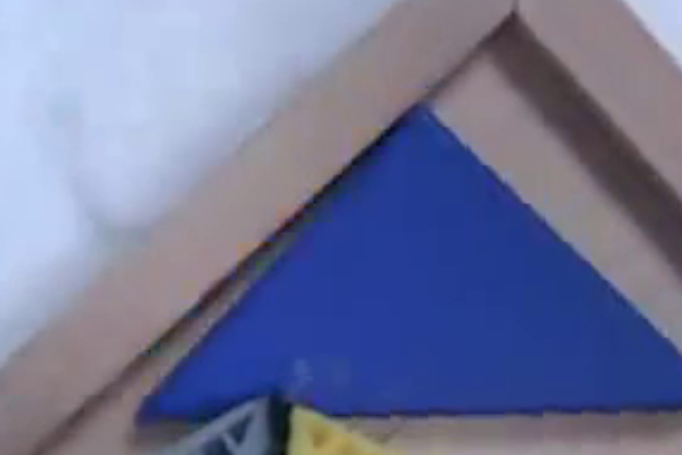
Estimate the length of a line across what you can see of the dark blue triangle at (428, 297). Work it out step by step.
True span ≈ 3.6 cm
Opposite edges: (424, 108), (431, 412)
Span in pixels = √((431 − 424)² + (412 − 108)²) = 304 px
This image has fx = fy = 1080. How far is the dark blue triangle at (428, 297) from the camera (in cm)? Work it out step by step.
Distance from the camera = focal length × true span ÷ span in pixels = 1080 × 3.6 ÷ 304 = 12.8 cm
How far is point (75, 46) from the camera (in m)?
0.130
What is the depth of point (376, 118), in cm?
12.7
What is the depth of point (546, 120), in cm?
12.9
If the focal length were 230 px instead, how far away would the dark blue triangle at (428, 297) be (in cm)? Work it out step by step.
Distance from the camera = focal length × true span ÷ span in pixels = 230 × 3.6 ÷ 304 = 2.7 cm
